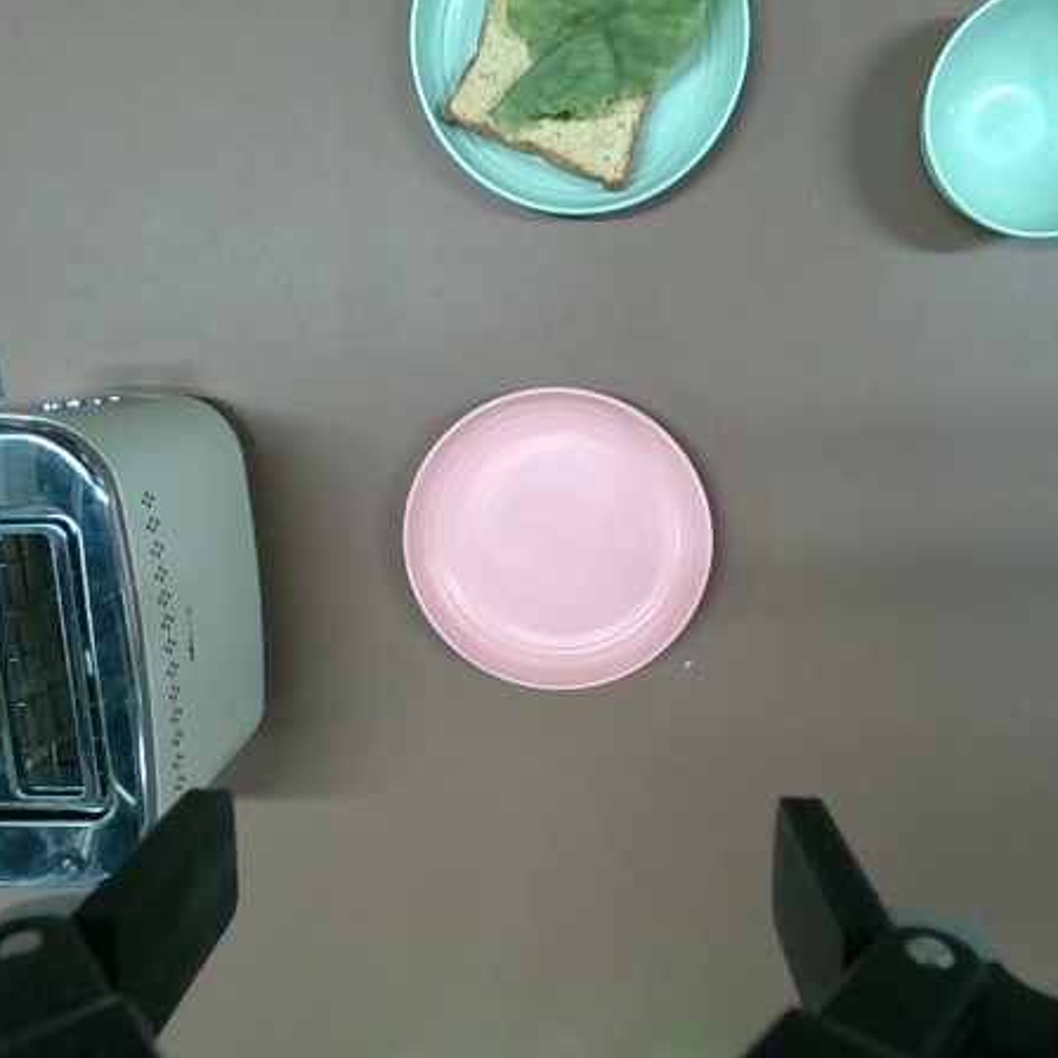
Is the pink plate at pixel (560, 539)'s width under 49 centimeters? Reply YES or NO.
YES
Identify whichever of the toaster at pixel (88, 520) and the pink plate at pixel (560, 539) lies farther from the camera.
The pink plate
